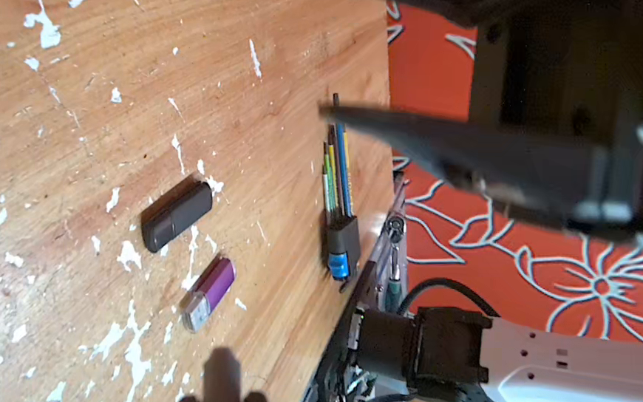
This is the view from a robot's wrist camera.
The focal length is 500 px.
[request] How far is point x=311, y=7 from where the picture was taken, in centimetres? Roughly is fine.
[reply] 42 centimetres
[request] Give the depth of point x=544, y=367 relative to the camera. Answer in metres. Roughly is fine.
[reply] 0.54 metres
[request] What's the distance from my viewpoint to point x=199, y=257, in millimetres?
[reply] 293 millimetres
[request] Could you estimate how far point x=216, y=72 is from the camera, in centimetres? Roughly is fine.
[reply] 29 centimetres
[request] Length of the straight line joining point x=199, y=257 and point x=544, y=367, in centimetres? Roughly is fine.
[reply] 38 centimetres
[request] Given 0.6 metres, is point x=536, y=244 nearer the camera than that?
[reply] No
